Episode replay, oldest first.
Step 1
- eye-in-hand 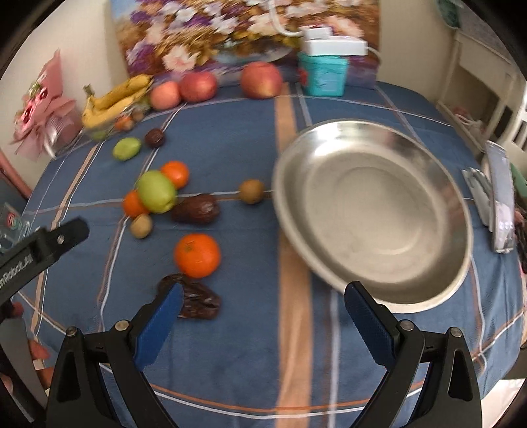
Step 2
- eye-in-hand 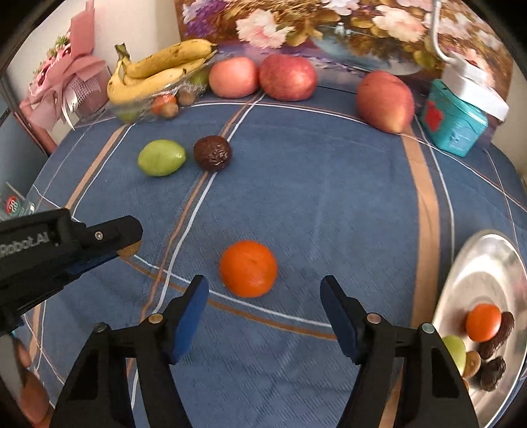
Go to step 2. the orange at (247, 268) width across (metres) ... 0.036
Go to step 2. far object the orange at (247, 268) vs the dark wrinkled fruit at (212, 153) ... dark wrinkled fruit
